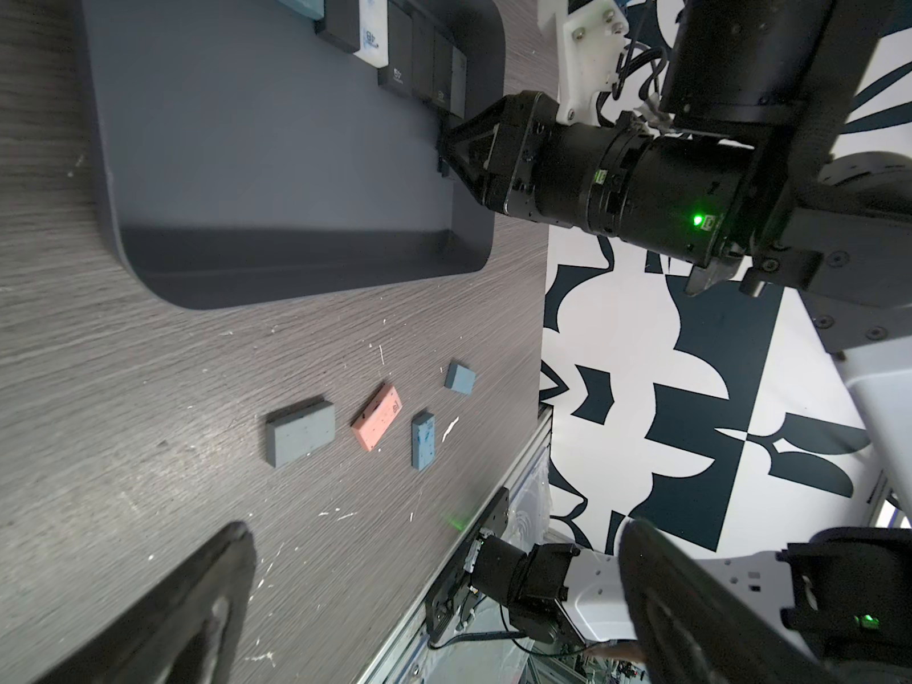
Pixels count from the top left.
If the grey eraser at pixel column 303, row 431 gets picked up only if it is not closer to the camera than the blue eraser at pixel column 425, row 421, does the grey eraser at pixel column 303, row 431 get picked up? Answer in JSON.
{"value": "no"}
When adding a border on one side to centre the grey eraser at pixel column 303, row 431, which side is left without a border, left or right? Answer in JSON.
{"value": "right"}
Suppose a sound pulse were emitted from the camera. Which would it hit sooner, the grey eraser at pixel column 303, row 431 or the blue eraser at pixel column 425, row 421? Answer in JSON.
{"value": "the grey eraser"}
